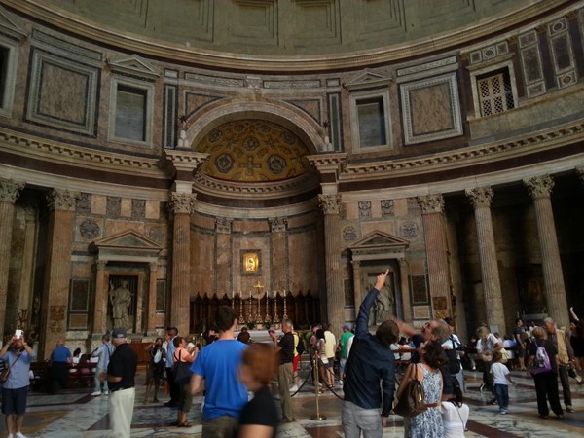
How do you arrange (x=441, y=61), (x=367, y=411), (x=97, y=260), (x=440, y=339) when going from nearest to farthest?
(x=367, y=411) → (x=440, y=339) → (x=97, y=260) → (x=441, y=61)

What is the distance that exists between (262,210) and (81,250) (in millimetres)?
9056

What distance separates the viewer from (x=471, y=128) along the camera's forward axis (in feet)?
69.9

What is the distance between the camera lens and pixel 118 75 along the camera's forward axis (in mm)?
21422

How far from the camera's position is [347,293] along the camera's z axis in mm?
21156

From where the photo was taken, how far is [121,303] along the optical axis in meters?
19.4

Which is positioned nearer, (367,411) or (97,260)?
(367,411)

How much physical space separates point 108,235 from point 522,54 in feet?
62.2

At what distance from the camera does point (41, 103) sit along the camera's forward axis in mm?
19203

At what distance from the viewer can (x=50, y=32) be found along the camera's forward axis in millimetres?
19891

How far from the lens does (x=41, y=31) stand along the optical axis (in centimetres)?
1966

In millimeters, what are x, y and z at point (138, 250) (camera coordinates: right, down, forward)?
(-6173, 1274, 19609)

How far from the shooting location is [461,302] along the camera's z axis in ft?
72.8

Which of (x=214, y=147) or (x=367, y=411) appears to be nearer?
(x=367, y=411)

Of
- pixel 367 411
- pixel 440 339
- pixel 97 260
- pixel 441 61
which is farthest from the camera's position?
pixel 441 61

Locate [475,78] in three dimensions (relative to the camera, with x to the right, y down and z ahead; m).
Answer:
(8.19, -6.28, 21.75)

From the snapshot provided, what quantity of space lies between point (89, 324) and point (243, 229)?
874 centimetres

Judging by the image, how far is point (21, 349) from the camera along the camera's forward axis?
711cm

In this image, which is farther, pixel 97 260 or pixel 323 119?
pixel 323 119

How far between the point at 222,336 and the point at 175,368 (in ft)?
18.7

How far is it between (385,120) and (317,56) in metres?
4.60

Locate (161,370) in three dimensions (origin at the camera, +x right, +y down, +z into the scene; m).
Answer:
(-3.05, 3.53, 11.34)

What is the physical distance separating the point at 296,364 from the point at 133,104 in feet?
48.1
